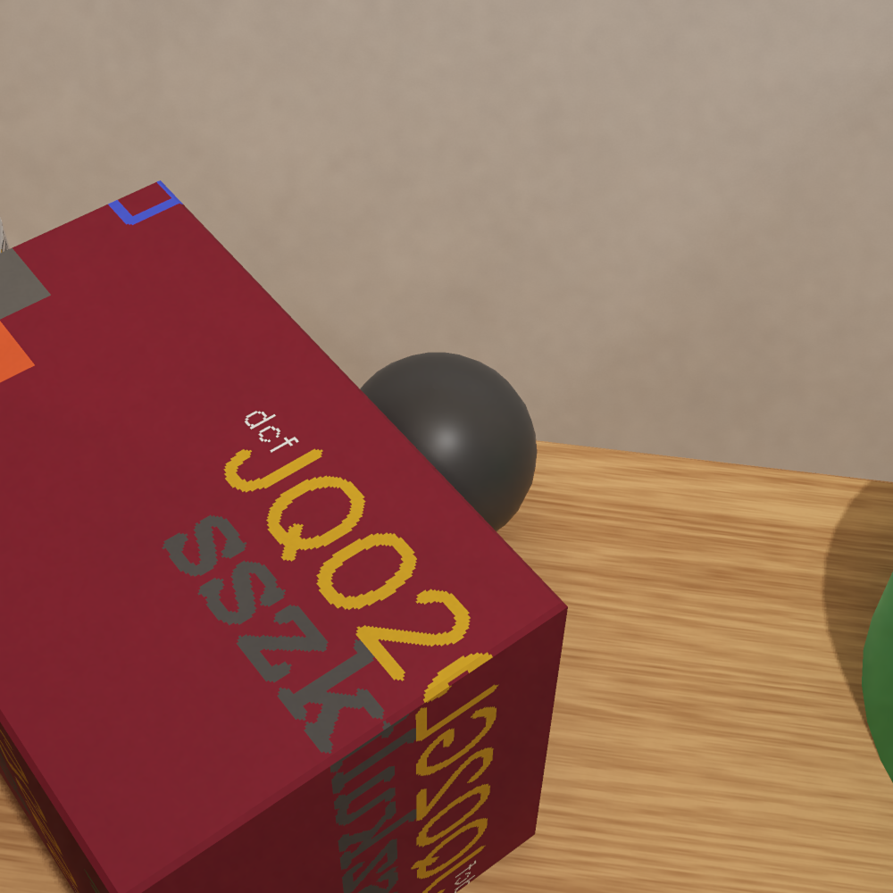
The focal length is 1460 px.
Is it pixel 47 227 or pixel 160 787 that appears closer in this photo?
pixel 160 787

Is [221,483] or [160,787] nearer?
[160,787]

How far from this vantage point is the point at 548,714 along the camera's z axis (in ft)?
0.741

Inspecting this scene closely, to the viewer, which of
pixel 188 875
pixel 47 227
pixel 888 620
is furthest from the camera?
pixel 47 227

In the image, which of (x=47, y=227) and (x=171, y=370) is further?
(x=47, y=227)

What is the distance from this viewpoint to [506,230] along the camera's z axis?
0.740 metres

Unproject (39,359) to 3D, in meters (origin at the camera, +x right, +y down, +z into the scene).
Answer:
(-0.064, -0.014, 0.229)

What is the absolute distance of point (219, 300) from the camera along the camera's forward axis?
9.35 inches

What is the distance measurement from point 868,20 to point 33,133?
404mm

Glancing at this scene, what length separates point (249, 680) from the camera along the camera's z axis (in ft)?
0.636

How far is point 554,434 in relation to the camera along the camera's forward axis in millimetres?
860

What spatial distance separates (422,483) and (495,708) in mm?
34

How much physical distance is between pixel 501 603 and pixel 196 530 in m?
0.045

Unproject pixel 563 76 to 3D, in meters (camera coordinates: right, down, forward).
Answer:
(0.053, -0.168, 0.662)

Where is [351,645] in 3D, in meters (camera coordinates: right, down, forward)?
(-0.013, 0.027, 0.197)

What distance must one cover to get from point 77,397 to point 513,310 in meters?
0.571

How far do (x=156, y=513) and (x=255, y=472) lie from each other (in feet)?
0.051

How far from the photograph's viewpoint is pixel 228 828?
7.13 inches

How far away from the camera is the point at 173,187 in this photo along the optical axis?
749 mm

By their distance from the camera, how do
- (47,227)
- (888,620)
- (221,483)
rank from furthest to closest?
(47,227) → (888,620) → (221,483)

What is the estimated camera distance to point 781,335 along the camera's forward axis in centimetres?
77.0

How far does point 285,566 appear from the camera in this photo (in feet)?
0.673

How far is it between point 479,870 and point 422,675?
0.246 ft
